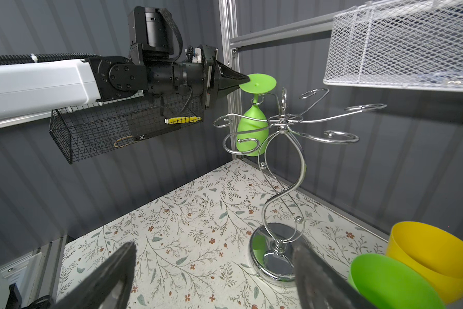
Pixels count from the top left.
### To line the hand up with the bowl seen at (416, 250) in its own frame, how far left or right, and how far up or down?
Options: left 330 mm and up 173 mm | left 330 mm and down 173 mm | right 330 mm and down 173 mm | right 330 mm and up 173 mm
right 330 mm and down 173 mm

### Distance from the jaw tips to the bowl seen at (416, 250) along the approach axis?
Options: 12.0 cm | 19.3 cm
12.0 cm

